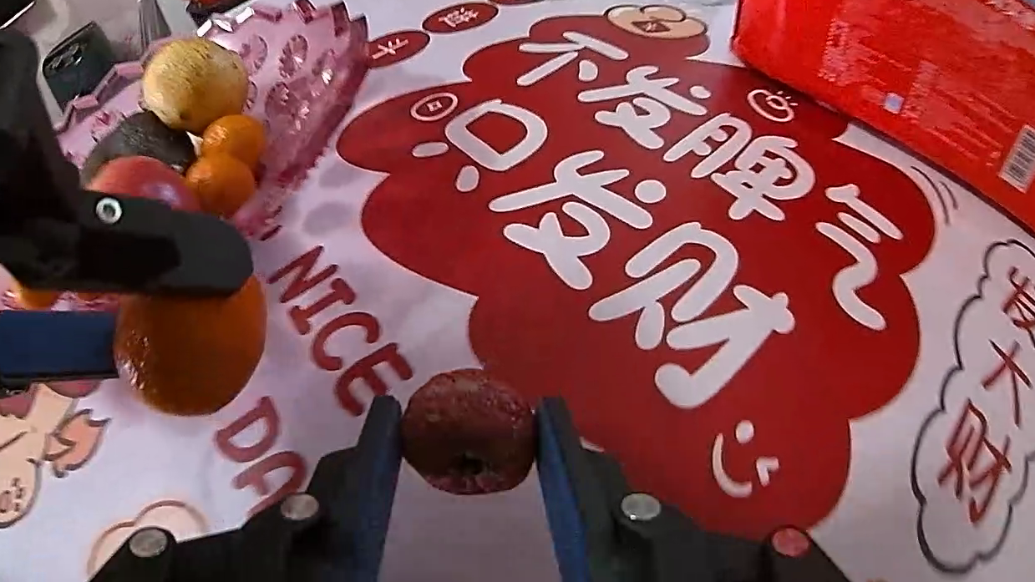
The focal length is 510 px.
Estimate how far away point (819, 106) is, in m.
0.266
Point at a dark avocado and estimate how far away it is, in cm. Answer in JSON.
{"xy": [142, 133], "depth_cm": 25.1}
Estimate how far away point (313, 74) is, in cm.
27.8
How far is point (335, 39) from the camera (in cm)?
26.2
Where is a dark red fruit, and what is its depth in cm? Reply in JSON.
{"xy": [467, 427], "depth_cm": 11.1}
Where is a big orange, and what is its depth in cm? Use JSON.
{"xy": [189, 356], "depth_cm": 9.7}
